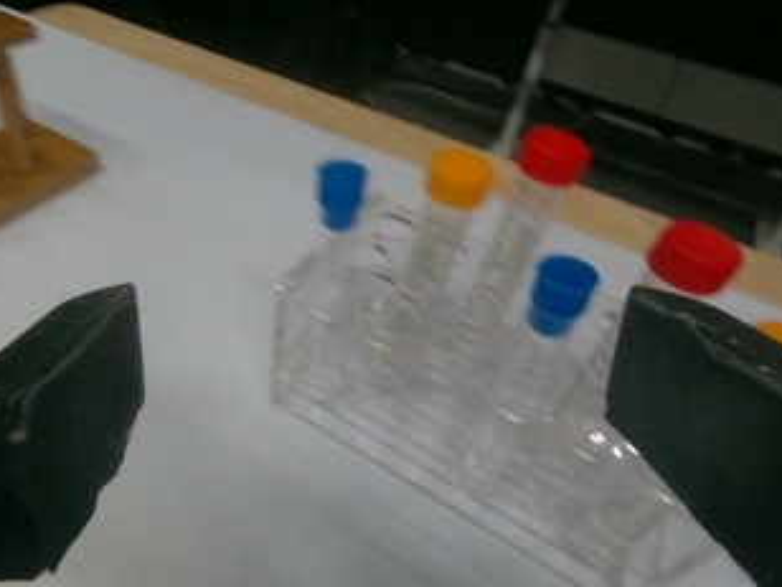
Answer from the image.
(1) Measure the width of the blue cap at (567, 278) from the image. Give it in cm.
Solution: Approx. 1.5 centimeters
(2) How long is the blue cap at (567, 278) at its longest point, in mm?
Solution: Approx. 24 millimeters
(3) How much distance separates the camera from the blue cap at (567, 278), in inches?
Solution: Approx. 6.2 inches
